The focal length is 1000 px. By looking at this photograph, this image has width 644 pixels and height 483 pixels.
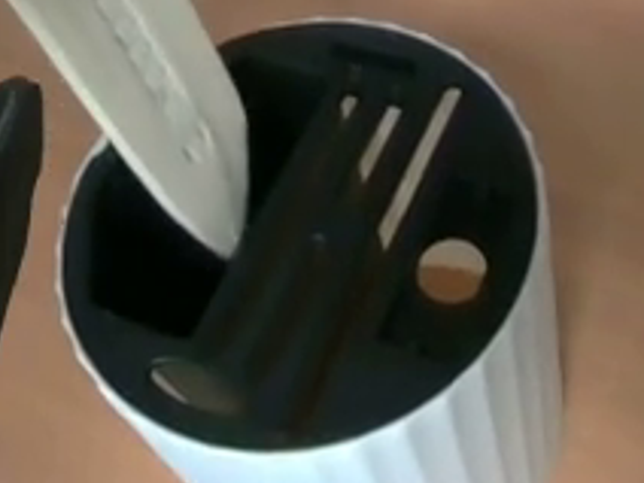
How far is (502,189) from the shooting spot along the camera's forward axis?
298 millimetres

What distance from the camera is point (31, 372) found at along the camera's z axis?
52.4cm

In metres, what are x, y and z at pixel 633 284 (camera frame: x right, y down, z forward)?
(0.152, 0.020, 0.487)

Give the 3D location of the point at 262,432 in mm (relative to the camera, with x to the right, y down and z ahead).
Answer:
(-16, 52, 280)

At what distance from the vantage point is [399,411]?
0.277m

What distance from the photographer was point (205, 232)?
0.293 metres

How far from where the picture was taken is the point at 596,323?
0.482 meters

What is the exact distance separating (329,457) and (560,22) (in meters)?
0.380

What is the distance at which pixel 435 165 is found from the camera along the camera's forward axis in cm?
30.5

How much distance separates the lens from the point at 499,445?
342mm

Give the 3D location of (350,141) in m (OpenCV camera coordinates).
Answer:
(0.009, -0.032, 0.313)

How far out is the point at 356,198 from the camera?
0.305 meters

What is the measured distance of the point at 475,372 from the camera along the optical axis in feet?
0.931
